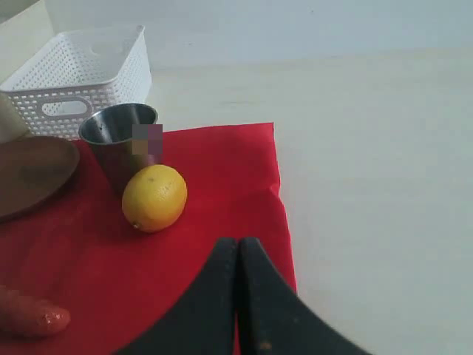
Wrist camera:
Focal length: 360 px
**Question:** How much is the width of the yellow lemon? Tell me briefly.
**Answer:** 0.06m, roughly.

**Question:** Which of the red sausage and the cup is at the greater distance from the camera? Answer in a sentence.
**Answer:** I'd go with the cup.

